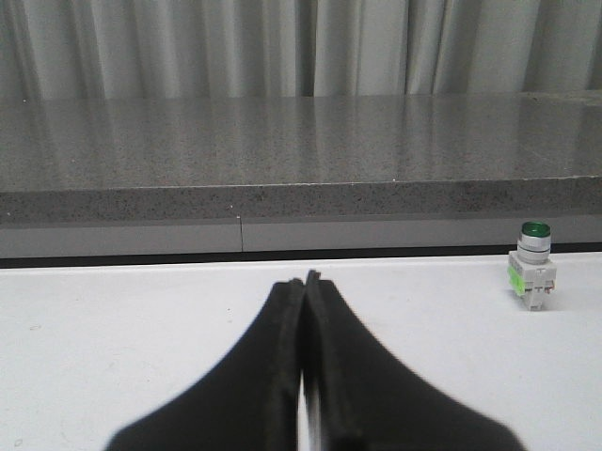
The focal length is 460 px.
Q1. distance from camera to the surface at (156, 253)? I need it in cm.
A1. 55.3 cm

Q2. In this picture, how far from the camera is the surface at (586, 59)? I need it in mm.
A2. 1131 mm

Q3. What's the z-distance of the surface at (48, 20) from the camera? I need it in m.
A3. 1.054 m

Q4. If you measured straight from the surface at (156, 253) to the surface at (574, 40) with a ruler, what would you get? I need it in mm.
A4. 1120 mm

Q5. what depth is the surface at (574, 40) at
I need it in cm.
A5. 113.5 cm

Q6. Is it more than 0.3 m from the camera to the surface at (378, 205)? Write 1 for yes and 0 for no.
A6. 1

